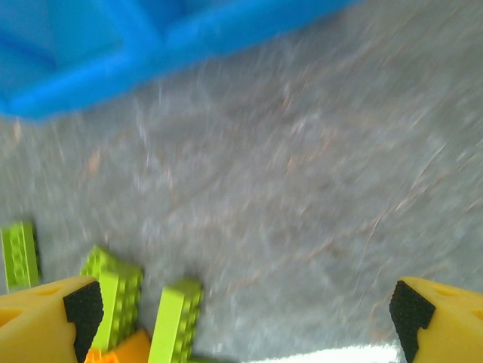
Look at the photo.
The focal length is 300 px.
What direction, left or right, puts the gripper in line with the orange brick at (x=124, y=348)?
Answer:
Confirmed: left.
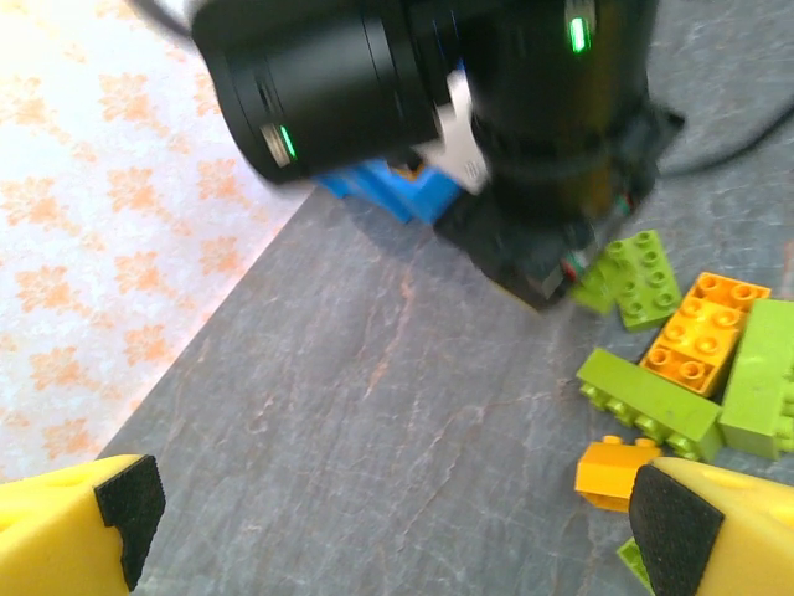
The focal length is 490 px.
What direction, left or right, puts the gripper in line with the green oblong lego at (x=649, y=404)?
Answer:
Confirmed: right.
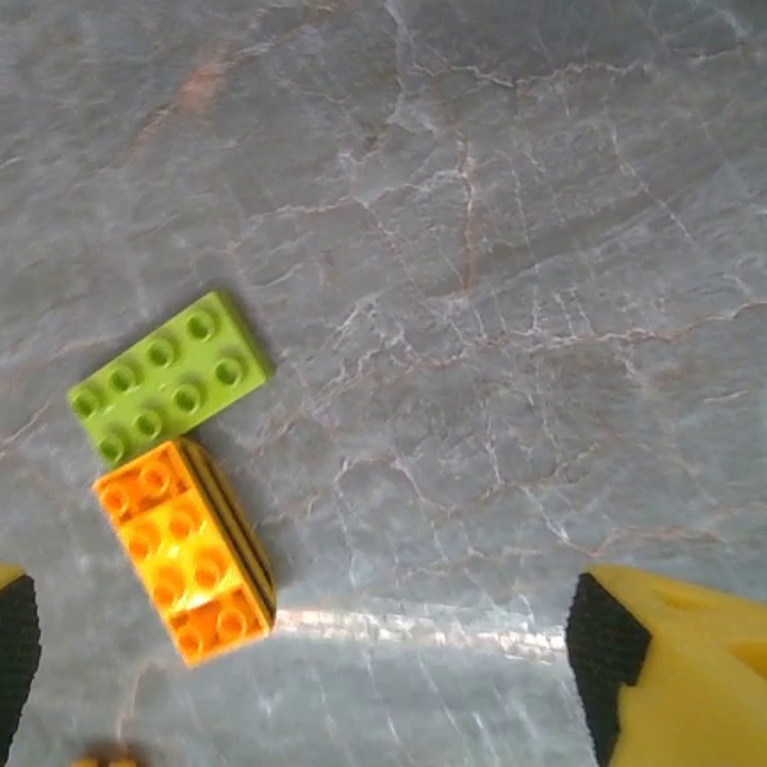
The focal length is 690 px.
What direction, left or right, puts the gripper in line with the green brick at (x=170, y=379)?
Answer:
Confirmed: left.
